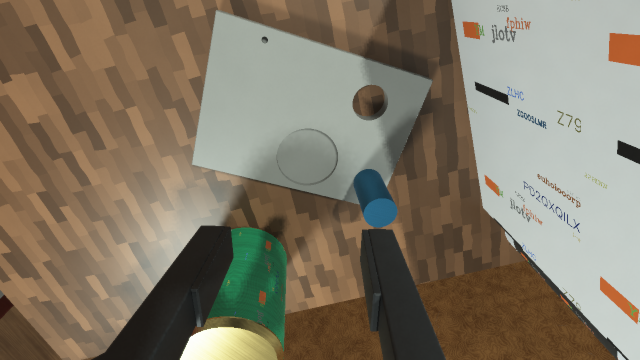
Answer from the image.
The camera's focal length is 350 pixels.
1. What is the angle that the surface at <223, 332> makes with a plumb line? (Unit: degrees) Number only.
89
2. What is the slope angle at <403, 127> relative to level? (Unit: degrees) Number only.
0
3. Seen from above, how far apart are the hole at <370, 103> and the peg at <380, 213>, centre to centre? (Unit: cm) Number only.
7
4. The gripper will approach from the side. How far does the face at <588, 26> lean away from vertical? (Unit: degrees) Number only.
0
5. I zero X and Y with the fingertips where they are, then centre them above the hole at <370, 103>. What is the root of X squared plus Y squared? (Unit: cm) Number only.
6
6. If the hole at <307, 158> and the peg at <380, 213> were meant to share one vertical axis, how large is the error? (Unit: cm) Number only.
6
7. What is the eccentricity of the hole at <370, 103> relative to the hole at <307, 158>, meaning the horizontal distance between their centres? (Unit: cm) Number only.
6
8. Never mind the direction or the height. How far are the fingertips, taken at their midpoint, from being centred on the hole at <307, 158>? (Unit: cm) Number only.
3
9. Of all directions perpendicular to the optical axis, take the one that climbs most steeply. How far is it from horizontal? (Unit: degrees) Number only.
27
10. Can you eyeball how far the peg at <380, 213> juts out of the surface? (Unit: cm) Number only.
5
